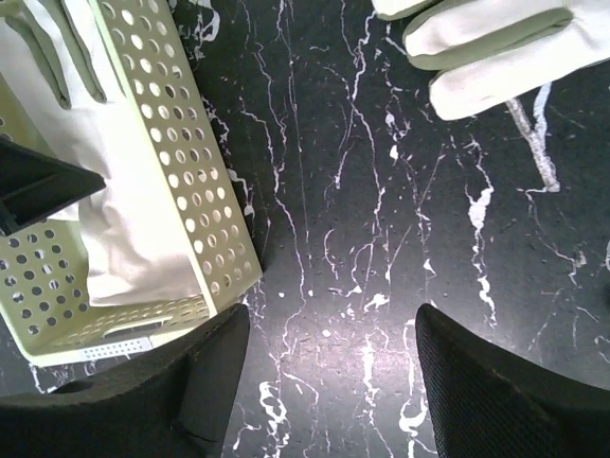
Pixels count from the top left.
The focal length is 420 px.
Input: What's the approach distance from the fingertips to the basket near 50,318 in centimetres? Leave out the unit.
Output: 10.8
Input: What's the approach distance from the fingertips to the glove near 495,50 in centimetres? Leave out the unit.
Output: 16.3
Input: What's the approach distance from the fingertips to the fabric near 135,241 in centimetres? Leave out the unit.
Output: 15.7
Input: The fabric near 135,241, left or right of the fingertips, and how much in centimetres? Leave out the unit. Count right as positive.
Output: -17.2
